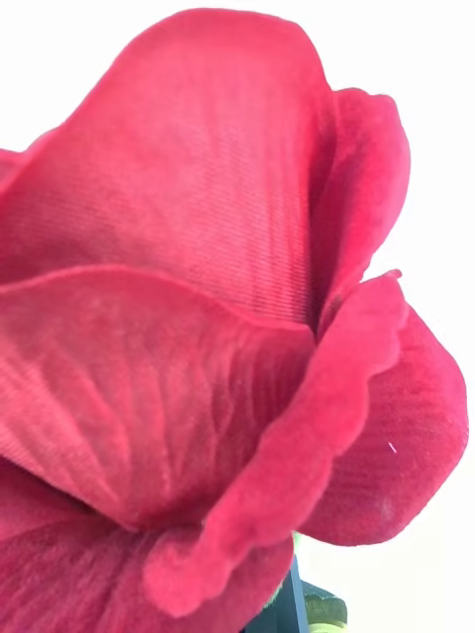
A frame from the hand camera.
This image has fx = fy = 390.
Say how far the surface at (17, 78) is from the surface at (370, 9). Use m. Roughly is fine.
0.15 meters.
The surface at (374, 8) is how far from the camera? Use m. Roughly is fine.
0.13 meters.
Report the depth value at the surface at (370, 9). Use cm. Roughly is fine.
13 centimeters.
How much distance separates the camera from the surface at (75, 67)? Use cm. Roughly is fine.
16 centimeters.
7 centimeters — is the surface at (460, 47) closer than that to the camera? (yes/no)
No.
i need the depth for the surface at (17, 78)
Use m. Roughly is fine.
0.17 meters.
